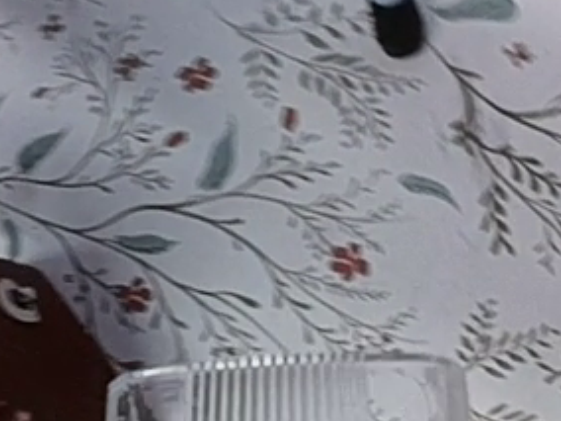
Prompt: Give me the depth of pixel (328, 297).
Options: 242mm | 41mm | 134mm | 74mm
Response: 242mm

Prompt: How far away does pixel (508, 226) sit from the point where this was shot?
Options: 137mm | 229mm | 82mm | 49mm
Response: 229mm

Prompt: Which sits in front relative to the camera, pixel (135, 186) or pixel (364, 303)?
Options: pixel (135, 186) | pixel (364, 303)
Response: pixel (364, 303)

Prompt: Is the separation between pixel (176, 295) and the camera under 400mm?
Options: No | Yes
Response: Yes

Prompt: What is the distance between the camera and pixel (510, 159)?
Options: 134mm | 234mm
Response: 234mm

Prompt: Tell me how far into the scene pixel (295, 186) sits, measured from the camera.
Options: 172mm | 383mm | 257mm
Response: 257mm

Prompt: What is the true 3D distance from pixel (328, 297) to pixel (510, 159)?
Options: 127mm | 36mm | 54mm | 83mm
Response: 83mm

